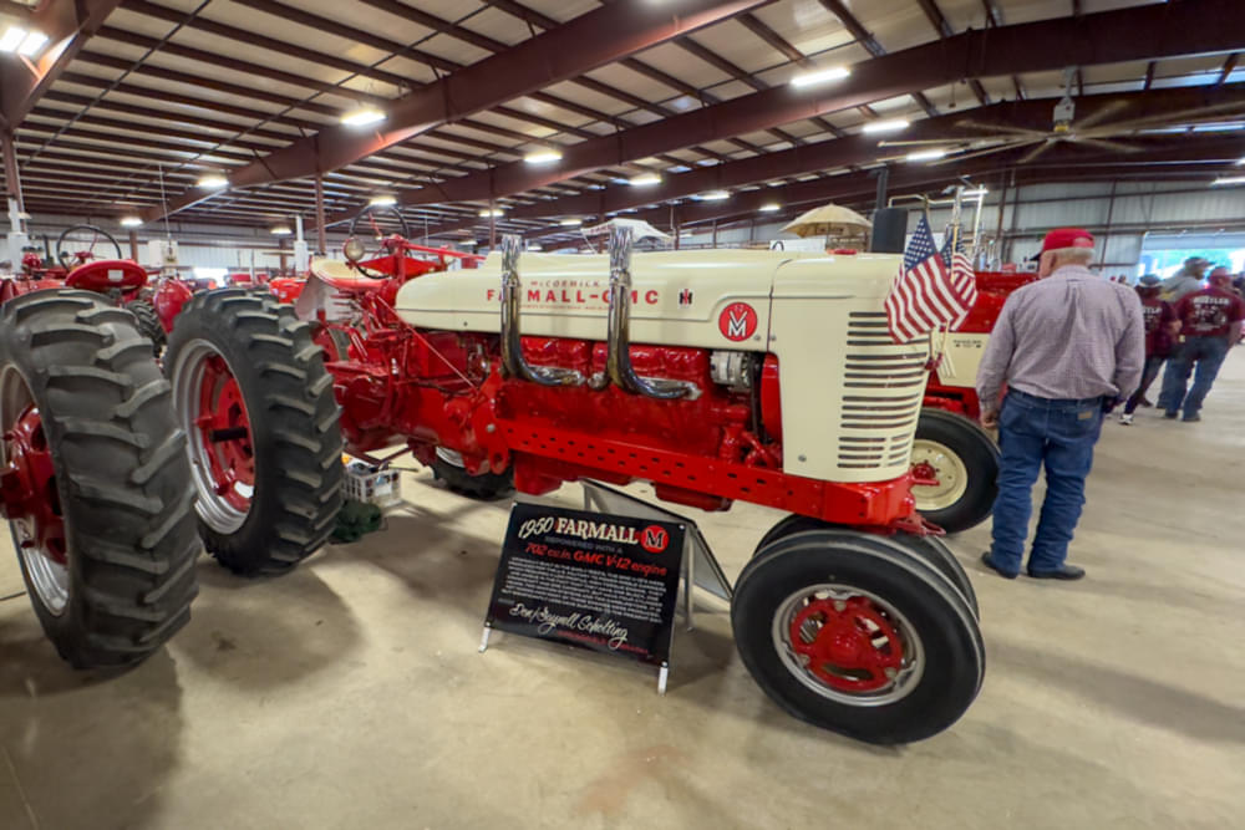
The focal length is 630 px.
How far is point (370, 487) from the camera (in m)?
3.639
